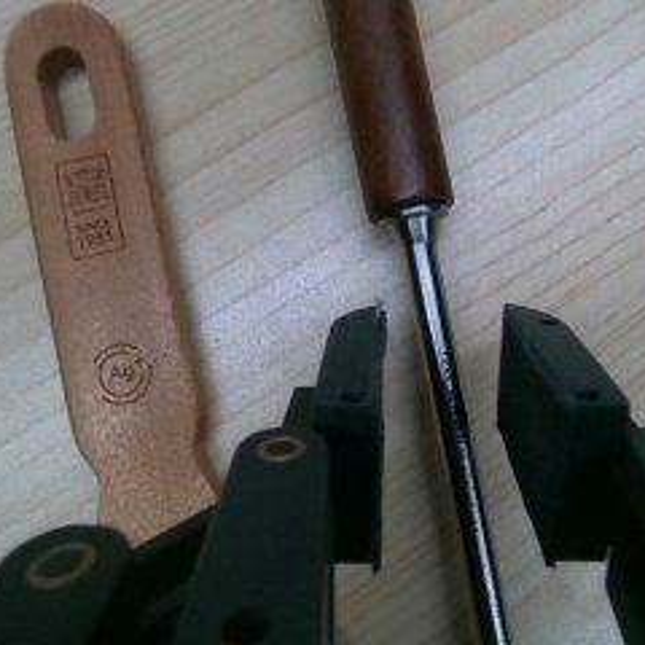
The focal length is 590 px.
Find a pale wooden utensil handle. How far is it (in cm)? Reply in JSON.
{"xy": [95, 208], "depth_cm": 11.5}
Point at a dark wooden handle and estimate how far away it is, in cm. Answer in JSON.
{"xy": [374, 38], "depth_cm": 11.3}
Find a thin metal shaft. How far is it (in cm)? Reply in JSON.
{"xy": [415, 221], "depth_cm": 10.0}
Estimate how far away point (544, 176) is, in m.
0.127
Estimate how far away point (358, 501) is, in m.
0.076
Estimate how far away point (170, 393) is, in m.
0.113
